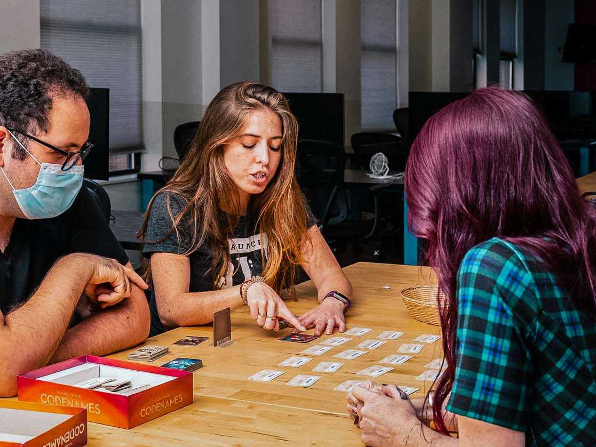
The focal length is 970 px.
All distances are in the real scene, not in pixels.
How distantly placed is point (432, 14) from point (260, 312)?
9.23 m

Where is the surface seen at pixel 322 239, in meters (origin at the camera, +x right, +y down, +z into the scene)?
(0.07, 0.04, 2.73)

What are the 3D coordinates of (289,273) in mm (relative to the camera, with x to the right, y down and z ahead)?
(-20, 135, 2650)

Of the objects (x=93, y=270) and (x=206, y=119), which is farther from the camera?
(x=206, y=119)

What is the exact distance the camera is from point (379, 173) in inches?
263

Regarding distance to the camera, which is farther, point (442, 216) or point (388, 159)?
point (388, 159)

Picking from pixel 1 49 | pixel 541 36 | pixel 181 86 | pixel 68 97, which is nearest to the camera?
pixel 68 97

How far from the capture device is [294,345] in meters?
2.13

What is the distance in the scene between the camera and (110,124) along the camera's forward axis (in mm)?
6534

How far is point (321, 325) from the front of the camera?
2.26 m

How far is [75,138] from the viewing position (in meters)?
1.97

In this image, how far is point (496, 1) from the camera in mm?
12462

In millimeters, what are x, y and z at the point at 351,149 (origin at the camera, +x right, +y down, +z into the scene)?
(516, -717, 9307)

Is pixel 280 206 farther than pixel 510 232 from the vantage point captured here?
Yes

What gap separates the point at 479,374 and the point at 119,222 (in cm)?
387

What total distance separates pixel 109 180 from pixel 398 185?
192cm

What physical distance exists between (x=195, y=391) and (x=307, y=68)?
7097mm

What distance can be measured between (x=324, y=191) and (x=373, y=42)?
4340mm

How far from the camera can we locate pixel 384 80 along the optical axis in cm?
1013

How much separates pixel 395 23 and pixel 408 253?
5.20 m

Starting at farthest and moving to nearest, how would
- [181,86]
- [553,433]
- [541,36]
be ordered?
[541,36]
[181,86]
[553,433]

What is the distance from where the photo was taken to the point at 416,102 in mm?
7859

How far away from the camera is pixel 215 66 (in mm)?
7192
